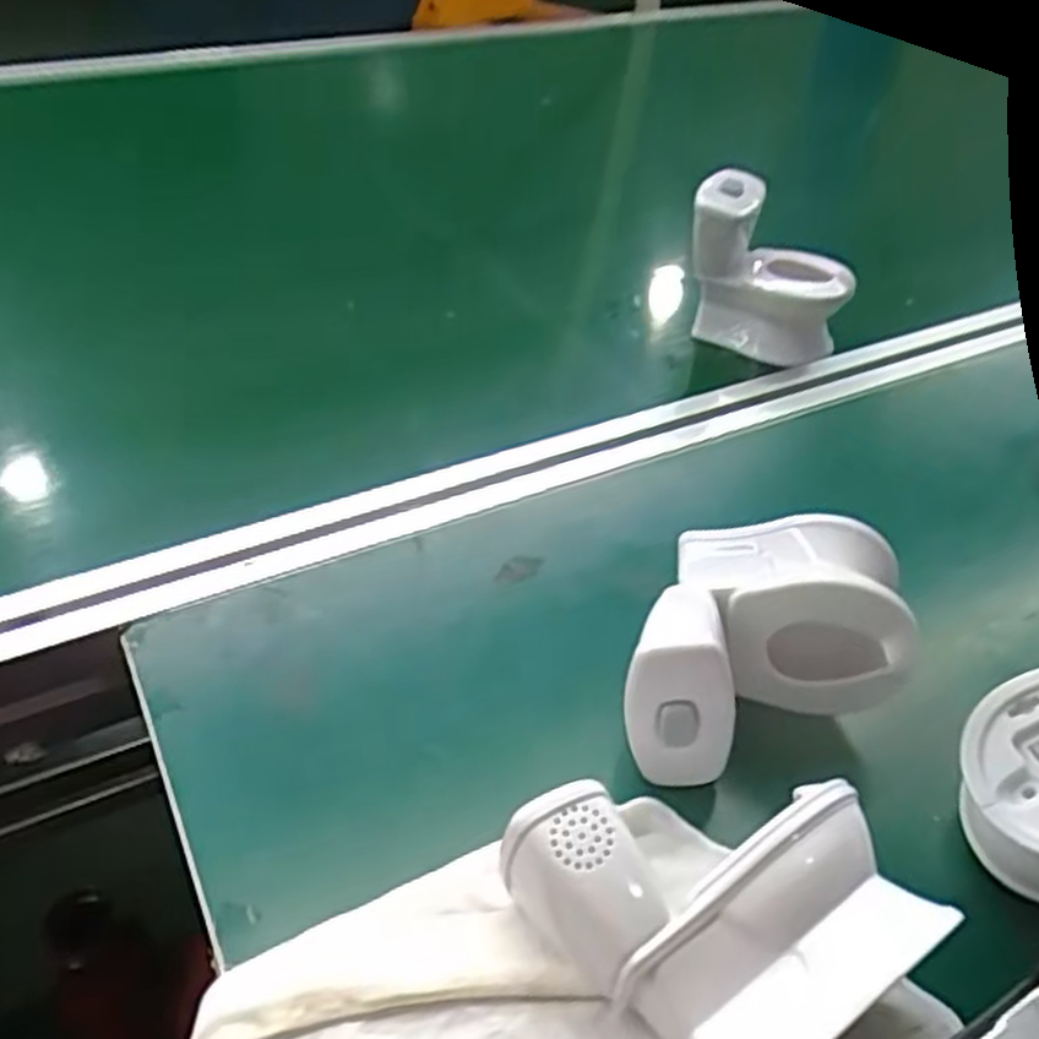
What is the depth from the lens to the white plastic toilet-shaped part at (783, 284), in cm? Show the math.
Edge pixels: (762, 178), (762, 363)
Physical size parallel to the image plane ≈ 12.0 cm
Apparent size = 363 - 178 = 185 px
Focal length ≈ 940 px
Distance = focal length × physical size / apparent size = 940 × 12.0 / 185 = 61.0 cm
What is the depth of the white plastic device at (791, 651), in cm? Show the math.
Edge pixels: (634, 651), (916, 651)
Physical size parallel to the image plane ≈ 11.1 cm
Apparent size = 916 - 634 = 282 px
Distance = focal length × physical size / apparent size = 940 × 11.1 / 282 = 37.0 cm
